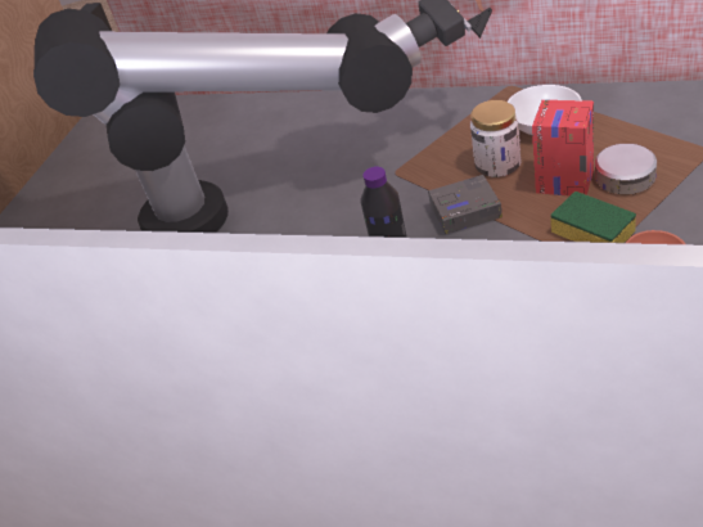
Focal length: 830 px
1. How far does the sponge at pixel (591, 220) lie from the point of view of this shot in cm?
110.1 centimetres
2. i need the depth for the box at pixel (464, 205)
I need it in cm.
118.4 centimetres
3. Tell me which of the spot at pixel (587, 91) and the bottle at pixel (382, 206) sits nearer to the lens.
the bottle at pixel (382, 206)
4. Which of the can at pixel (625, 169) and the spot at pixel (375, 433) is at the front, depth-wise?
the spot at pixel (375, 433)
5. How much distance separates the camera from the spot at pixel (377, 201) in cm?
110.4 centimetres
6. Find the distance between the spot at pixel (504, 142) and the camera. I need it in cm.
121.1 centimetres
